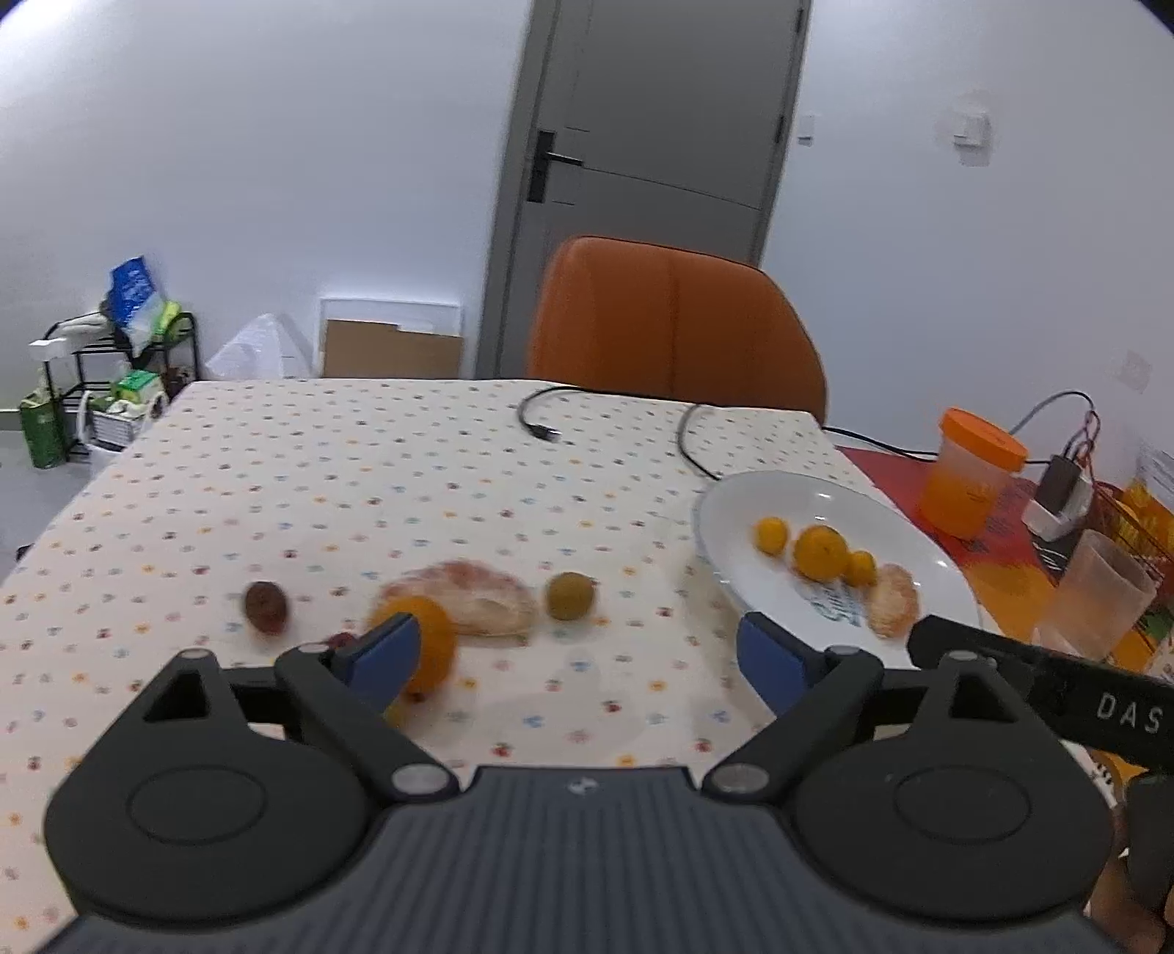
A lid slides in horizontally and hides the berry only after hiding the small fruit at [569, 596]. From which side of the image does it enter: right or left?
right

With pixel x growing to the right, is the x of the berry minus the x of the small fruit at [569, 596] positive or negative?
negative

